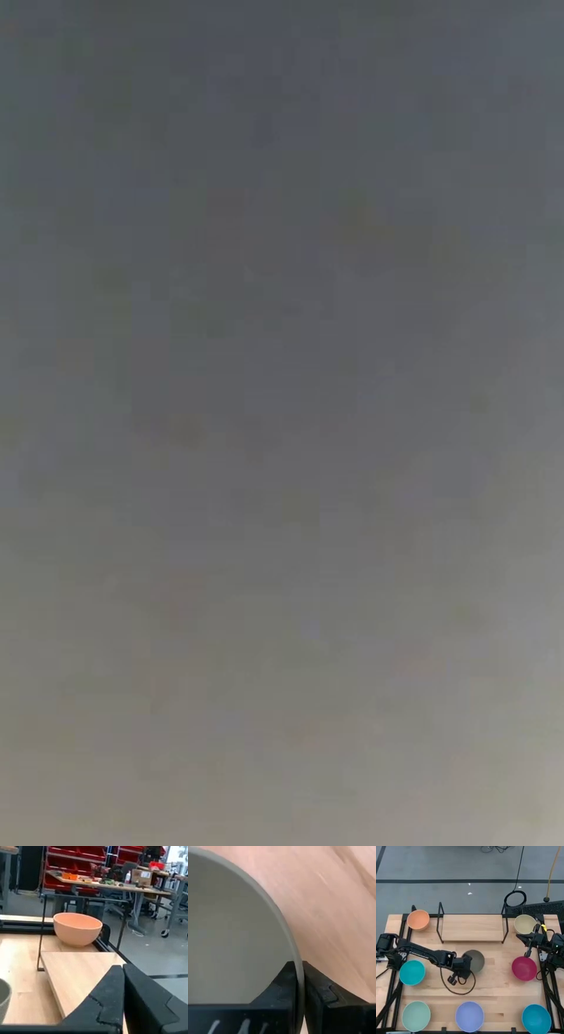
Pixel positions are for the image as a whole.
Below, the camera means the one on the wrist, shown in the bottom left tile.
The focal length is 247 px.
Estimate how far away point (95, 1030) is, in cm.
3.5
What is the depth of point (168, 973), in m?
2.65
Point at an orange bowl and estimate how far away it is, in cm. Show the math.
Pixel: (77, 929)
Edge pixels: (54, 926), (99, 933)
Span in the image = √((99 - 54)² + (933 - 926)²) = 46 px
True span ≈ 13.2 cm
Depth = focal length × true span / span in the image = 247 × 13.2 / 46 = 70.9 cm
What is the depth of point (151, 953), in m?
3.12
